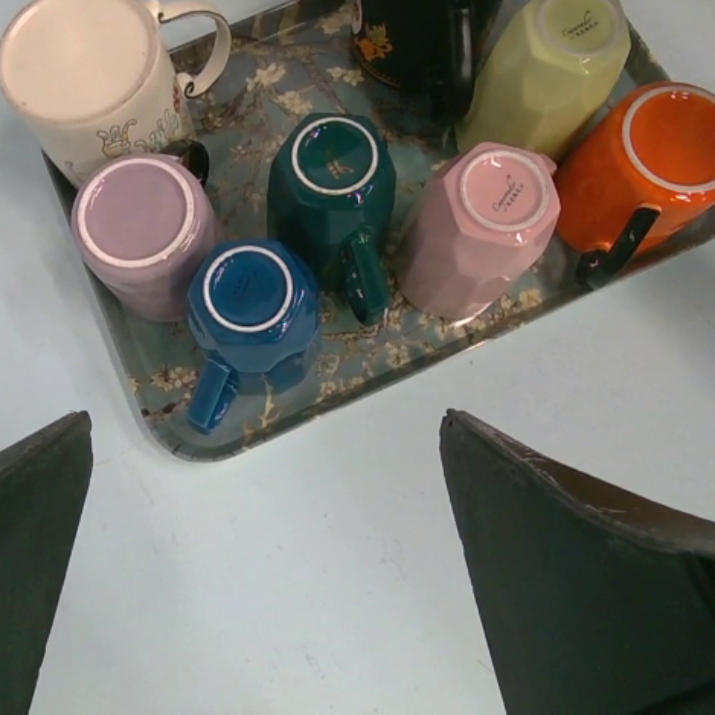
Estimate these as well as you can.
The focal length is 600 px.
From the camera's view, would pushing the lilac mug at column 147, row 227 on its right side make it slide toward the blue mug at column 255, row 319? no
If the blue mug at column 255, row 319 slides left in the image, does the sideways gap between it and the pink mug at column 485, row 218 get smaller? no
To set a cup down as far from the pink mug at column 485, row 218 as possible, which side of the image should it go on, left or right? left
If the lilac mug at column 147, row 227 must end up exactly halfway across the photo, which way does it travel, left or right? right
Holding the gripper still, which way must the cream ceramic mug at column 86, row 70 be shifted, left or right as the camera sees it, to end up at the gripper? right
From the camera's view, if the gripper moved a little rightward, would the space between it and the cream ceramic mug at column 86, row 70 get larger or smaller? larger
